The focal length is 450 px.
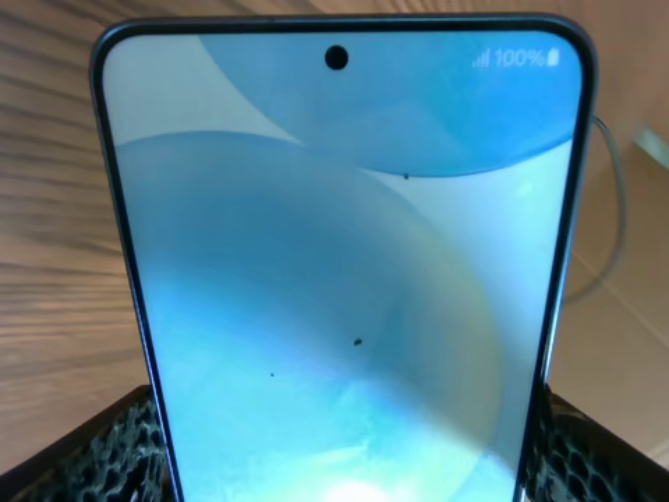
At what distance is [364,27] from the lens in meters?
0.066

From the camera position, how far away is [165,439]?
0.291 feet

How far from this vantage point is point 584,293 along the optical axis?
81.8cm

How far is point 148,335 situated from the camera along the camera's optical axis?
86mm

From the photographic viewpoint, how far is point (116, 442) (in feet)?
0.242

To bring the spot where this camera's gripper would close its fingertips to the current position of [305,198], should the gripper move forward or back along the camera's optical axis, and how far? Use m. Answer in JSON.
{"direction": "back", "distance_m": 0.020}

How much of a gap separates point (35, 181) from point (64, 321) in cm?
7.6

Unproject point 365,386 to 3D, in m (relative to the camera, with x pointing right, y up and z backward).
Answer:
(0.006, -0.026, -0.087)

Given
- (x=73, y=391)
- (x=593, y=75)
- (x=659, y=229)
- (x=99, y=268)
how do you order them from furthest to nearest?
(x=659, y=229), (x=73, y=391), (x=99, y=268), (x=593, y=75)

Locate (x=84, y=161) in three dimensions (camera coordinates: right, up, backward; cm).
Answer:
(-7.1, 2.6, -13.2)

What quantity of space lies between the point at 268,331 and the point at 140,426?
1.08 inches

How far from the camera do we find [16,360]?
0.598 feet

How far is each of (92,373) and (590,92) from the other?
241 mm

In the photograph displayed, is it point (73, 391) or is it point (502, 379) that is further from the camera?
point (73, 391)

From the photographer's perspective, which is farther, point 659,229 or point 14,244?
point 659,229

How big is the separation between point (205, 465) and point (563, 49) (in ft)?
0.330

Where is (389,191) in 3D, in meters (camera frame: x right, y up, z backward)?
(0.009, 0.010, -0.074)

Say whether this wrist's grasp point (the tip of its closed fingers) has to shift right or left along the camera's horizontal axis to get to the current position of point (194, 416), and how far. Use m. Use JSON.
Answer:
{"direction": "left", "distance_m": 0.031}

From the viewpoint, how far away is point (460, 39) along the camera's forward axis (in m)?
0.065

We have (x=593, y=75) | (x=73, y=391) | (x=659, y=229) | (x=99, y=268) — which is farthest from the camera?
(x=659, y=229)

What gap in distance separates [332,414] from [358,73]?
63mm

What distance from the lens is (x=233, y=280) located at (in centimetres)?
8.1

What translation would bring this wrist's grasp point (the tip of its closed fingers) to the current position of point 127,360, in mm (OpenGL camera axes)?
(-111, -23, -145)

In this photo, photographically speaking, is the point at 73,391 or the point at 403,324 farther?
the point at 73,391

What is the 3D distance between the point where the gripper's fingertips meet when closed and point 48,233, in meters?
0.112

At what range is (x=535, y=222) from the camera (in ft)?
0.236
